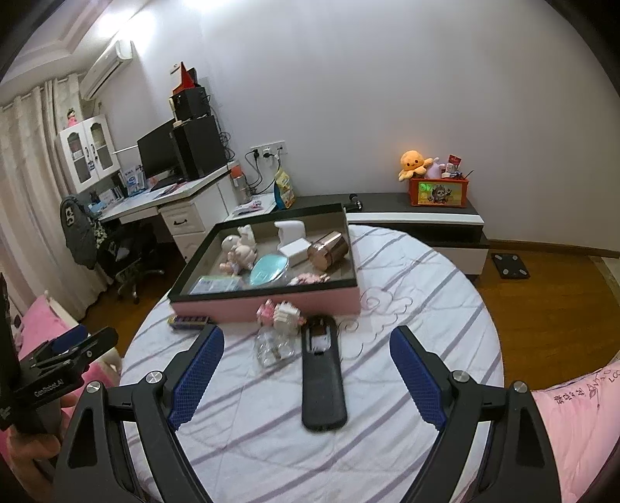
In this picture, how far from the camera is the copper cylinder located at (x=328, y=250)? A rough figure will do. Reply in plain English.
The distance from the camera to the copper cylinder located at (x=328, y=250) comes out to 362 millimeters.
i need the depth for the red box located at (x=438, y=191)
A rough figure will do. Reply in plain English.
Along the camera's viewing axis, the red box located at (x=438, y=191) is 1062 millimeters out.
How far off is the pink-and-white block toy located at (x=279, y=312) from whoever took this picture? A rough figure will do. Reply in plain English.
In this image, the depth of the pink-and-white block toy located at (x=279, y=312) is roughly 277 millimeters.
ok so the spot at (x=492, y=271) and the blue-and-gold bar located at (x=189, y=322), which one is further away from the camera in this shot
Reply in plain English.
Measured from the camera, the farther of the spot at (x=492, y=271) and the blue-and-gold bar located at (x=189, y=322) is the spot at (x=492, y=271).
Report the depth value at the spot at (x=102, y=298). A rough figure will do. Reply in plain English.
The distance from the camera to the spot at (x=102, y=298) is 1788 millimeters.
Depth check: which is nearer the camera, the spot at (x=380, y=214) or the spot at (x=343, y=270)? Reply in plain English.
Checking the spot at (x=380, y=214) against the spot at (x=343, y=270), the one with less depth is the spot at (x=343, y=270).
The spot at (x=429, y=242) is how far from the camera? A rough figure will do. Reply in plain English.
In this image, the depth of the spot at (x=429, y=242) is roughly 1069 millimeters.
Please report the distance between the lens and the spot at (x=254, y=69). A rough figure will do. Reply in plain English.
In camera coordinates, the spot at (x=254, y=69) has a depth of 1059 millimeters.
